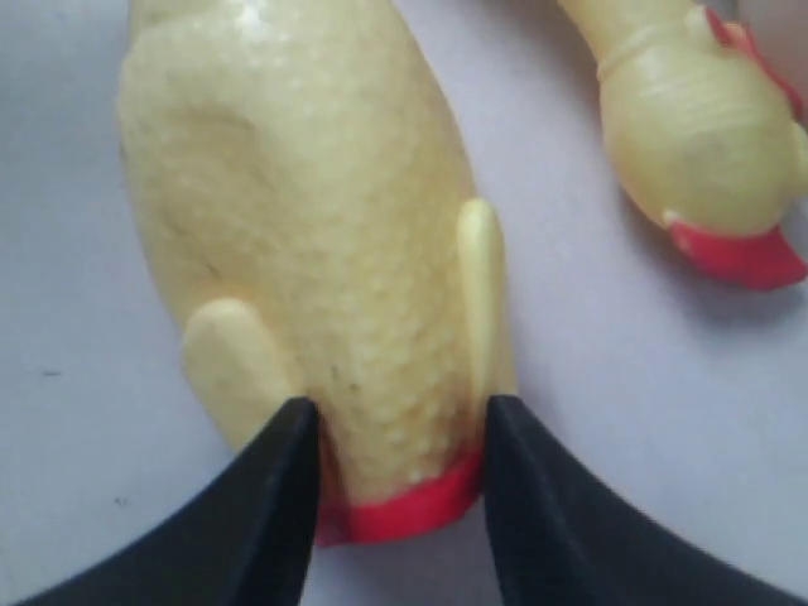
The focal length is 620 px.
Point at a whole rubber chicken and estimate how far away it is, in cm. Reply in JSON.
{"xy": [323, 246], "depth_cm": 10.8}
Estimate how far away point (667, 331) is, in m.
0.170
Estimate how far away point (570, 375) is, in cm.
16.7
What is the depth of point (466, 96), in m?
0.190
